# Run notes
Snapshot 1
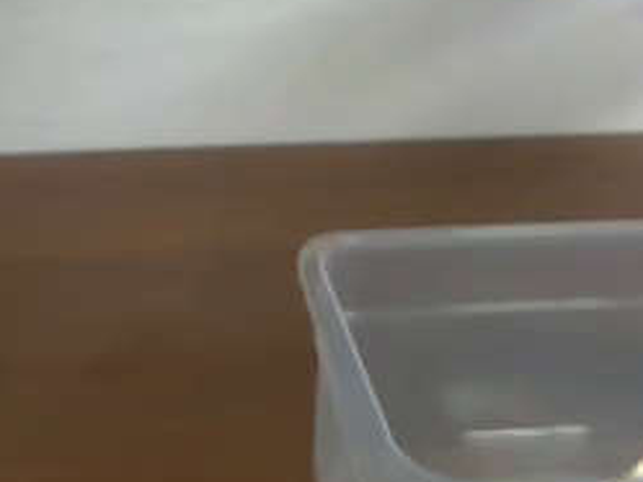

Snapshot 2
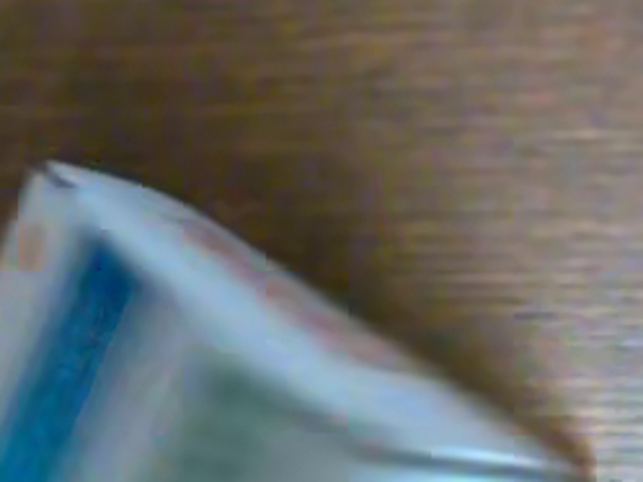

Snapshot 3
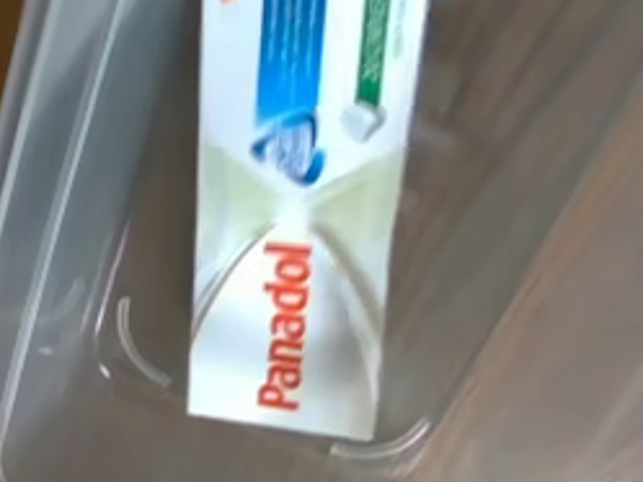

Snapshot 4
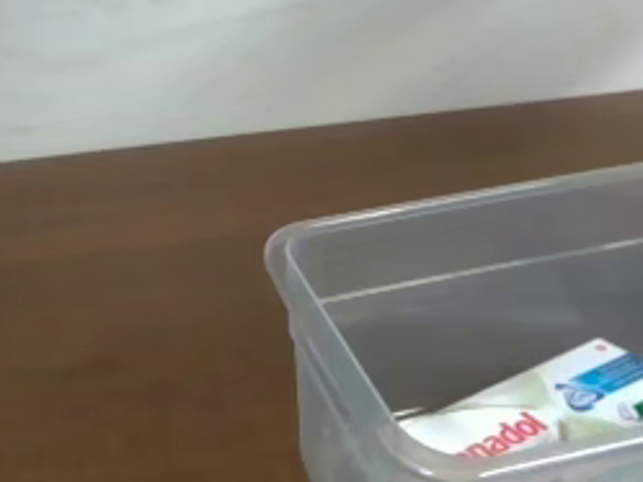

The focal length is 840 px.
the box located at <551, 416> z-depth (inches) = 12.8
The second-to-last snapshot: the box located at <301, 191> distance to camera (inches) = 8.3
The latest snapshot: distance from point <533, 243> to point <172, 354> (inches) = 6.8
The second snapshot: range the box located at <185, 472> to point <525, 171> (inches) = 2.1
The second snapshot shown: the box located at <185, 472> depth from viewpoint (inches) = 2.9
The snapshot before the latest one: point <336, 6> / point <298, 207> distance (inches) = 2.0
